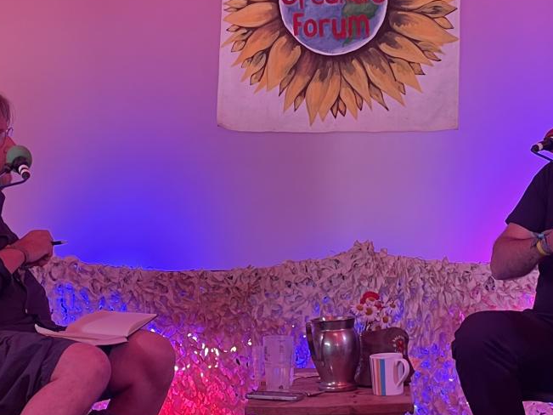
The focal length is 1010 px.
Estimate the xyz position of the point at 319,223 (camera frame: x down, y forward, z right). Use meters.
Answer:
(0.06, 3.79, 0.16)

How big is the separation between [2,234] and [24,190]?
90 cm

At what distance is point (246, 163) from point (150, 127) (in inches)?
15.4

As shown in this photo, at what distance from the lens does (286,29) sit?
3.81m

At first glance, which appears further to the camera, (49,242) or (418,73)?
(418,73)

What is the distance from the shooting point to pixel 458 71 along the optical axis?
12.3 feet

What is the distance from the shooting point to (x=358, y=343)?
9.50 ft

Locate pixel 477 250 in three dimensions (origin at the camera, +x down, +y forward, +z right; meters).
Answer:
(0.16, 3.74, 0.74)

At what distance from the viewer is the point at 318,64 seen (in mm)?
3787

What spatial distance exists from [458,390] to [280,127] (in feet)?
3.80

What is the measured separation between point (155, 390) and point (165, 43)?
144 centimetres

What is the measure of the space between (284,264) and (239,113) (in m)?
0.60

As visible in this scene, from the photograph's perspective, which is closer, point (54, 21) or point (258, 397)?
point (258, 397)

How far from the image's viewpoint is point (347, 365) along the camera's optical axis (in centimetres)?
285

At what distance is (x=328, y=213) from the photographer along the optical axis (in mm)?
3785

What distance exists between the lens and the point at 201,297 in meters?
3.65

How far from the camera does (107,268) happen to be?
3707 millimetres

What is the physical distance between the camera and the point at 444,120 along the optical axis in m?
3.75

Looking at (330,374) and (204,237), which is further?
(204,237)

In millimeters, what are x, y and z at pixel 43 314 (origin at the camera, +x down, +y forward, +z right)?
(321, 3060, -701)

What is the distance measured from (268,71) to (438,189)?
77 cm
